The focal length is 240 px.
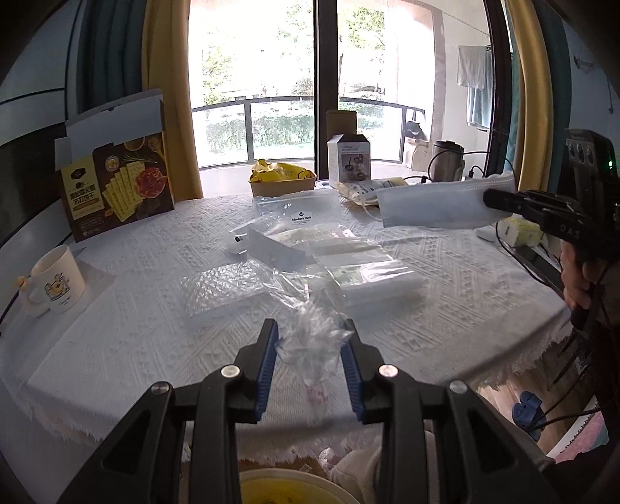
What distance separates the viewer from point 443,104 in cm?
167.9

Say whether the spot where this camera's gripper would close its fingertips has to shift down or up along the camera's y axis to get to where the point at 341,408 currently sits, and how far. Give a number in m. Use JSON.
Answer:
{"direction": "down", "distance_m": 0.088}

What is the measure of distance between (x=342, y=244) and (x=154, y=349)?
0.991 feet

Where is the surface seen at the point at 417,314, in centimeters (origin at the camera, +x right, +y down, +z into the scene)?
(13.3, 6.0, 25.8)

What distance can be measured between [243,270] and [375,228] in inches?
10.15

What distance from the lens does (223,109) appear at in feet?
5.925

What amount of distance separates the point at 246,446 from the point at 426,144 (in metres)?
2.594

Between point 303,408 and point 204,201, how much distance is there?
576 millimetres

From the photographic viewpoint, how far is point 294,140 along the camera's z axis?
208.1 centimetres

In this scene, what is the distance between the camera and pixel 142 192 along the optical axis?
0.484 meters

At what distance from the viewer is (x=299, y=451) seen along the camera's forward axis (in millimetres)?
147

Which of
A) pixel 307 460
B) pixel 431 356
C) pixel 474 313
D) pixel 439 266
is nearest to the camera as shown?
pixel 307 460

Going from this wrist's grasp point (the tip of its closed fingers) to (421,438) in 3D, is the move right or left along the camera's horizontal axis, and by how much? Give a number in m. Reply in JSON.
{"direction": "right", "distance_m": 0.030}

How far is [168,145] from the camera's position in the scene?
1.744ft

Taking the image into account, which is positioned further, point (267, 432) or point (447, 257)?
point (447, 257)

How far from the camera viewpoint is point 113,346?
20.8 centimetres

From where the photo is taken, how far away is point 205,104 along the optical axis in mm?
1753

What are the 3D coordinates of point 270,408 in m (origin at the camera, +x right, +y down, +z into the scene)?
(-0.030, 0.123, 0.176)

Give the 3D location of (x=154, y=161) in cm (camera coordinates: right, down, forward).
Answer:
(-37.6, -25.4, 46.2)

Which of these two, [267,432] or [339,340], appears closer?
[339,340]

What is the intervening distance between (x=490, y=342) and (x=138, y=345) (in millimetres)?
414

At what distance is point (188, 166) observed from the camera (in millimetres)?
588

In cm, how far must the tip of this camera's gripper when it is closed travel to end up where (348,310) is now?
14.9

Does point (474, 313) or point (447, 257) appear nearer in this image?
point (474, 313)

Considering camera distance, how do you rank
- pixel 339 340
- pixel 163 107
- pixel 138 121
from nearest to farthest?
pixel 339 340
pixel 138 121
pixel 163 107

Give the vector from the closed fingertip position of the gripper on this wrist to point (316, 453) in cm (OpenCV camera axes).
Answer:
(0.9, 11.5, 1.5)

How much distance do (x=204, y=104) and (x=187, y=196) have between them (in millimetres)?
1837
